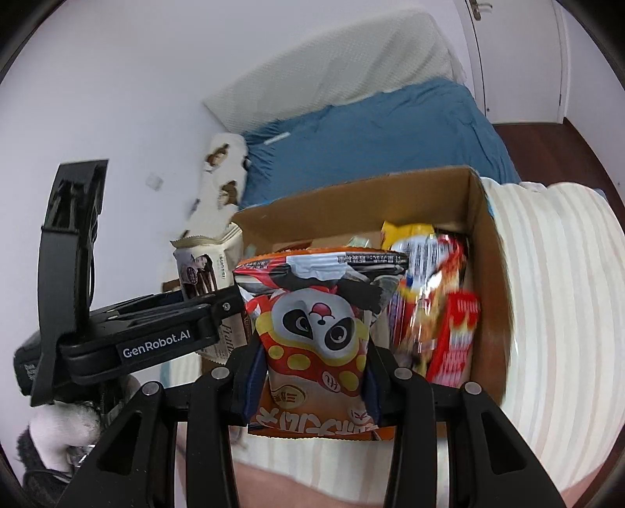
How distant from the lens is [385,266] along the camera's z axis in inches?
3.22

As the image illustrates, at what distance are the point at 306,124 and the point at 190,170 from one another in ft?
2.245

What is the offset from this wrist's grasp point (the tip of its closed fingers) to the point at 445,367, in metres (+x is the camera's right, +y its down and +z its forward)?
(0.129, 0.067, 0.064)

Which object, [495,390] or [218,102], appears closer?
[495,390]

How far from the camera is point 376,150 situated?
883 mm

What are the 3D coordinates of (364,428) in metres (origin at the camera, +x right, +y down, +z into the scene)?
(0.023, 0.073, 0.086)

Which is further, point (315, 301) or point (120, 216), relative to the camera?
point (120, 216)

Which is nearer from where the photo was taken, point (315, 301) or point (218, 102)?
point (315, 301)

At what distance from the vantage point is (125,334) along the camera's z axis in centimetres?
7.3

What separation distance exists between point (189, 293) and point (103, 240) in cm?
94.0

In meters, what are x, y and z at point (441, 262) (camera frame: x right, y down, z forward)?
(0.139, 0.001, 0.235)

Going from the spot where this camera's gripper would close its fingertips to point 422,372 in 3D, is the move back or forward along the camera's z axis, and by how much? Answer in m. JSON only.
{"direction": "forward", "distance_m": 0.068}

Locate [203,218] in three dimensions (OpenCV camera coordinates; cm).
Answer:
(-51.7, -20.6, 107.3)

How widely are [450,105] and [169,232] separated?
1420 millimetres

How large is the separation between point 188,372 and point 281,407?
43.4cm

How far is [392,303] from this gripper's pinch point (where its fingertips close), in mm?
143

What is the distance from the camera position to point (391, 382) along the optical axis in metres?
0.074

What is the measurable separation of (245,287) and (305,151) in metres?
1.139

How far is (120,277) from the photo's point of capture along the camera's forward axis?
2.551 ft

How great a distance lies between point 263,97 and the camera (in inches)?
46.37

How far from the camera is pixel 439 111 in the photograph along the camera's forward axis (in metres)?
0.784

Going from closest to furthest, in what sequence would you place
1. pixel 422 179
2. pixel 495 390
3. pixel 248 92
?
pixel 495 390
pixel 422 179
pixel 248 92

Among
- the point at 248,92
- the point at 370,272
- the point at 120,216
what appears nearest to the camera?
the point at 370,272

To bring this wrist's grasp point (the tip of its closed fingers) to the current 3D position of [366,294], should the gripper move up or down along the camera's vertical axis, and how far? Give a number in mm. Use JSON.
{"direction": "up", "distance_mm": 25}

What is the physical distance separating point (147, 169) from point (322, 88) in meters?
1.011

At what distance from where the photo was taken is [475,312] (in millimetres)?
200

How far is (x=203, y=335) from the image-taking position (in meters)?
0.100
